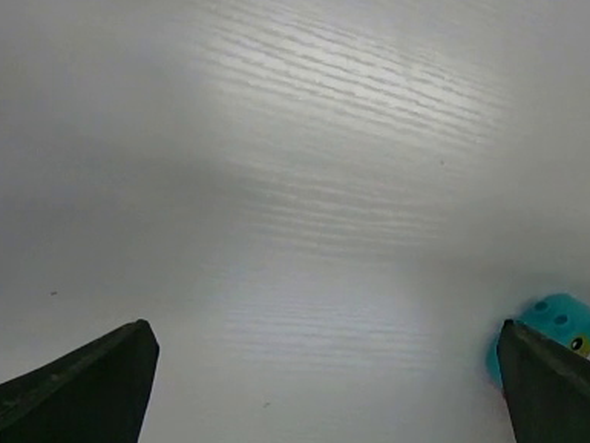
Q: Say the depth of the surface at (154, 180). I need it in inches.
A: Depth: 9.3 in.
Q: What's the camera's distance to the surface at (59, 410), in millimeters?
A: 103 mm.
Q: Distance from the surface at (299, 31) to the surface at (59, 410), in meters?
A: I get 0.173 m.
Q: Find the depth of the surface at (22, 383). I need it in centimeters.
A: I'd estimate 10.6 cm.
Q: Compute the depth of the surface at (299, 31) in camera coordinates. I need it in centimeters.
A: The camera is 23.5 cm from the surface at (299, 31).
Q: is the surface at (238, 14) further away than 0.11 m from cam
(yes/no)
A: Yes
